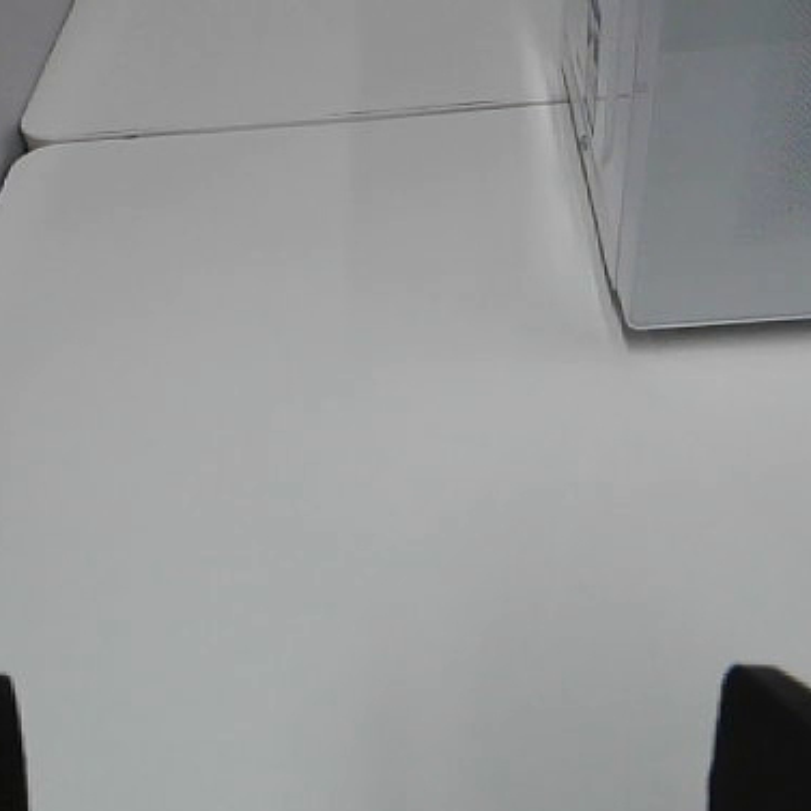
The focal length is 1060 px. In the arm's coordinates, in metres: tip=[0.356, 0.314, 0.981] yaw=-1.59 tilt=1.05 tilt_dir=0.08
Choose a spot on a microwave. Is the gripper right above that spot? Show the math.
Microwave: at (799, 160)
Where the gripper would land: below the picture
Error right in the picture: about 0.151 m
Error up in the picture: about 0.311 m
Picture right, in the arm's axes = (cos(yaw), sin(yaw)) = (cos(-1.59), sin(-1.59)) = (-0.019, -1.000)
Picture up, in the arm's axes = (-sin(yaw), cos(yaw)) = (1.000, -0.019)
Move = error right * picture right + error up * picture up = 0.151 * (-0.019, -1.000) + 0.311 * (1.000, -0.019) = (0.308, -0.157) m
Target = tip + move = (0.356, 0.314) + (0.308, -0.157) = (0.664, 0.157) m
Length of the move = sqrt(0.308^2 + (-0.157)^2) = 0.346 m
Lined up (within 0.02 m)? 0.346 >= 0.02, so no
